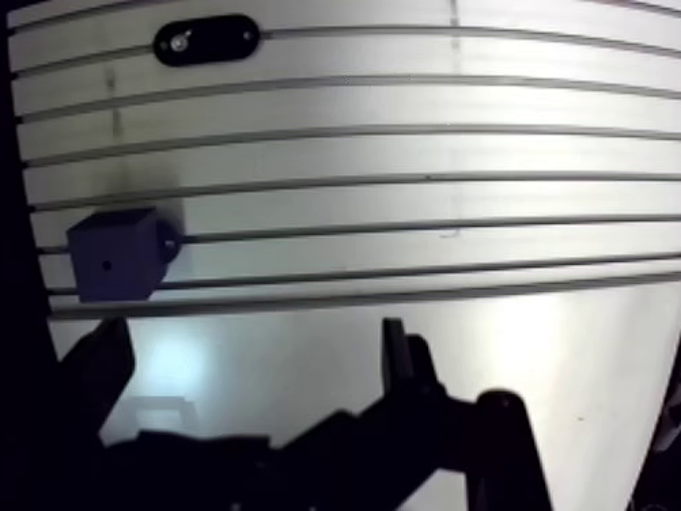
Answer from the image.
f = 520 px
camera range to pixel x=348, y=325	55.3 centimeters
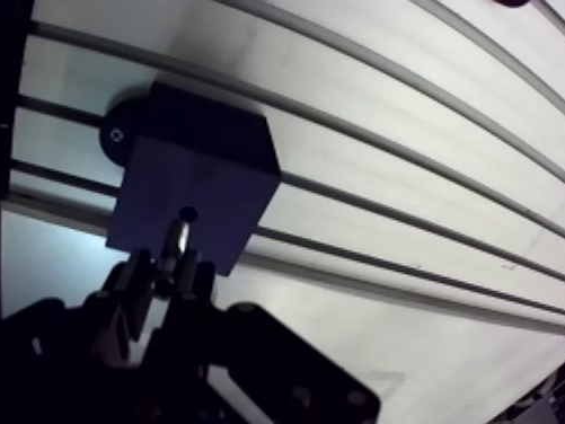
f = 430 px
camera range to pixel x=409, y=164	30.7 centimeters
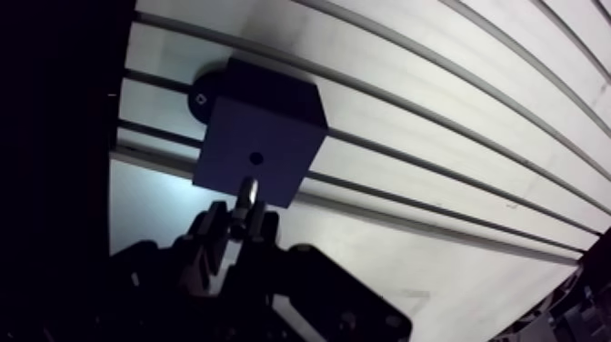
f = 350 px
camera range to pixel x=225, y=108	20.7 centimeters
